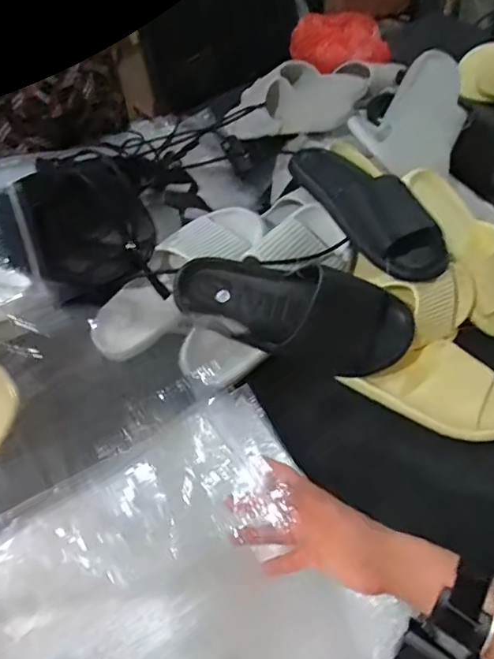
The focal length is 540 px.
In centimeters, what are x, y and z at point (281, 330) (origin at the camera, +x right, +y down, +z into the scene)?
(4.0, 0.1, 63.0)

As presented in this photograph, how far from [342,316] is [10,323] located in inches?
15.35

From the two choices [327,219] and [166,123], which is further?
[166,123]

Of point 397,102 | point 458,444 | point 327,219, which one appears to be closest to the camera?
point 458,444

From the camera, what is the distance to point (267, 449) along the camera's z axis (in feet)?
1.91

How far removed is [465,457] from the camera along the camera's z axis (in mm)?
641

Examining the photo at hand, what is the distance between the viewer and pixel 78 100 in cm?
103.9

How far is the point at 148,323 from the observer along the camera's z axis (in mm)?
736

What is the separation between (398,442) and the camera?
65.3 centimetres

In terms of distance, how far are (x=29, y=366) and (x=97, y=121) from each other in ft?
2.23

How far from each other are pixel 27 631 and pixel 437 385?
51.2 centimetres

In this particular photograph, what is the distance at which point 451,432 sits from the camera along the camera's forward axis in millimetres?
651

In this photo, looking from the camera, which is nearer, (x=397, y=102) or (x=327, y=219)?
(x=327, y=219)

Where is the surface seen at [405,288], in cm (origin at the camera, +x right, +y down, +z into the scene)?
(19.1, -4.9, 65.2)

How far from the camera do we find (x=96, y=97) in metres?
1.07

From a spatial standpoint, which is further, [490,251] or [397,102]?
[397,102]

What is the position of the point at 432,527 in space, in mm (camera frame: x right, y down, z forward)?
(216, 231, 628)

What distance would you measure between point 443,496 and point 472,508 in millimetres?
34

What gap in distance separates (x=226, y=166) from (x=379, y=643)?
0.79 meters

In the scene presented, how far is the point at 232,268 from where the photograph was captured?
25.66 inches

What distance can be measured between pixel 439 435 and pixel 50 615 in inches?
18.26

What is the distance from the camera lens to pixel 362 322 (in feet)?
2.05

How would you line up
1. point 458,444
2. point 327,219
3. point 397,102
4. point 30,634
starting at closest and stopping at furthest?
point 30,634, point 458,444, point 327,219, point 397,102
